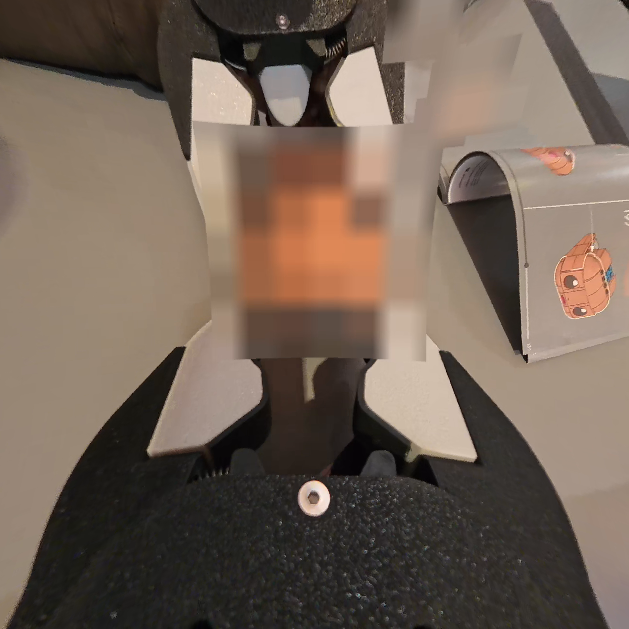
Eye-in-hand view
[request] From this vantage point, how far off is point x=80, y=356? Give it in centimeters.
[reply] Estimated at 14.2cm.
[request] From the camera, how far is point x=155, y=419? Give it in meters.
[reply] It's 0.067m away.
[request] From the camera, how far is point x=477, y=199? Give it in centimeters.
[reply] Estimated at 22.6cm.
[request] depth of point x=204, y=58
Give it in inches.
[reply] 4.5in or so.
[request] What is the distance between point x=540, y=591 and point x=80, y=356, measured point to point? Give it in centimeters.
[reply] roughly 19.2cm
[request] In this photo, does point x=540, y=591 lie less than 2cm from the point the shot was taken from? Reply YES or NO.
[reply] NO
